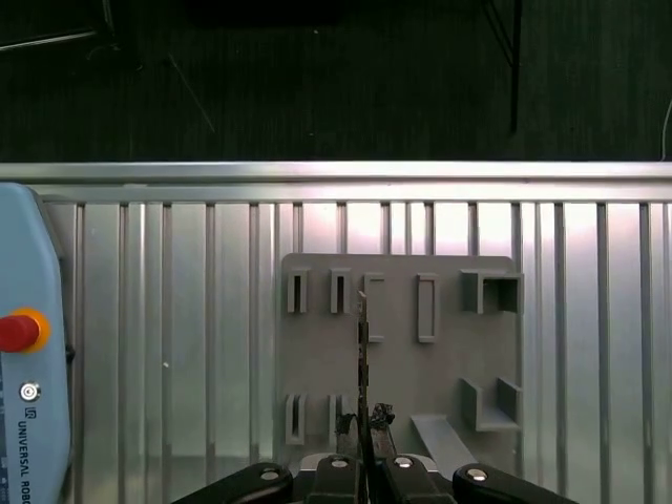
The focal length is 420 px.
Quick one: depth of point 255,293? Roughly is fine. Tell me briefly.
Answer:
Close to 37cm.
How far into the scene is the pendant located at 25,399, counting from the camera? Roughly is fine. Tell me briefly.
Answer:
Roughly 33cm from the viewpoint.
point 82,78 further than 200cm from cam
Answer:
no
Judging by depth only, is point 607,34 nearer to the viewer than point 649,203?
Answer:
no
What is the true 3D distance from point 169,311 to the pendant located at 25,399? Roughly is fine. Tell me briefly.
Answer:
approx 13cm
